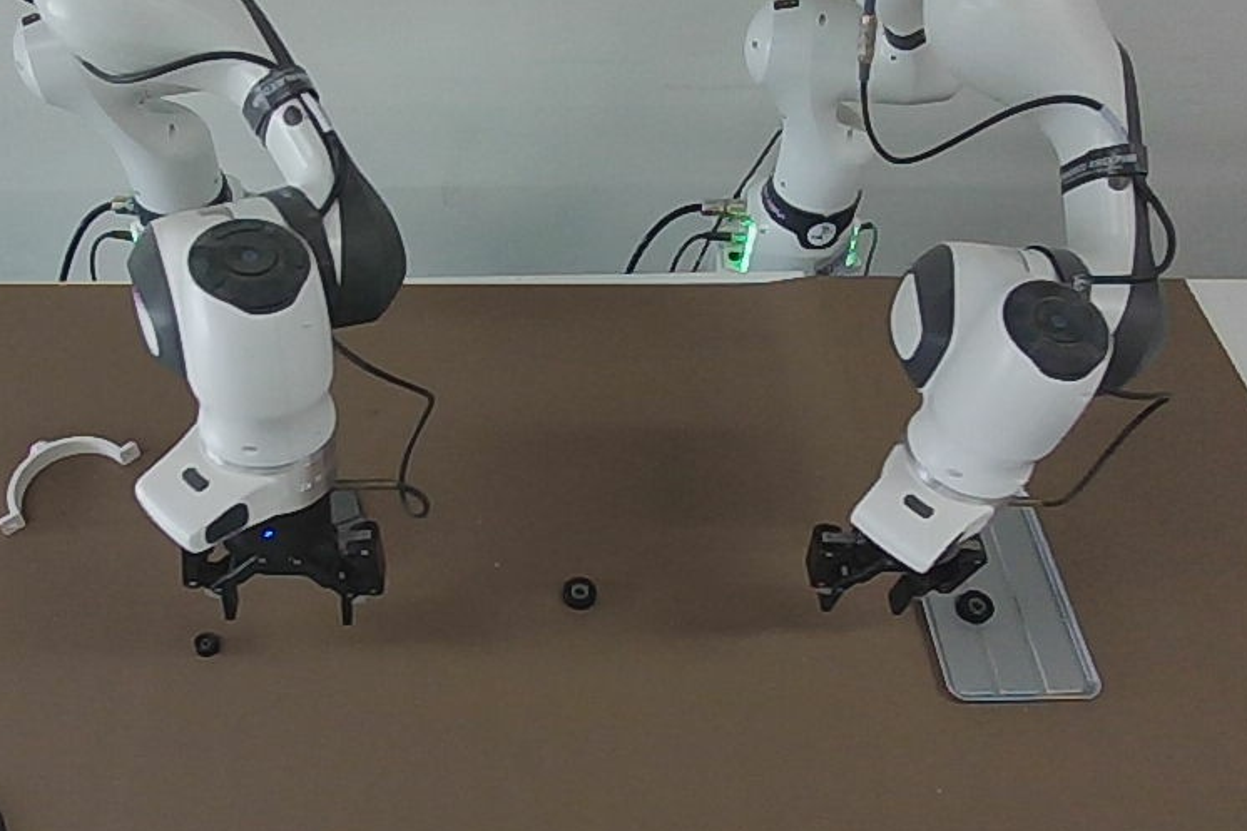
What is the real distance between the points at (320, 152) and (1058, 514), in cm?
82.3
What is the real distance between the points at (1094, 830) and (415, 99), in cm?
145.5
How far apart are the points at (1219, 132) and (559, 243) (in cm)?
122.8
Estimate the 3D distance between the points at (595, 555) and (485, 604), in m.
0.12
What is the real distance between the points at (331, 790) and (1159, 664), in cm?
77.3
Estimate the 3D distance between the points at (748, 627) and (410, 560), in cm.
33.3
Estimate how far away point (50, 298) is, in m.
1.21
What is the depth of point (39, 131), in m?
1.77
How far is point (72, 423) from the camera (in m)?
1.10
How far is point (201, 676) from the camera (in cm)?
93.7
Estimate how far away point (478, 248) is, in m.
2.04
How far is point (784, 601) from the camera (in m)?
0.99
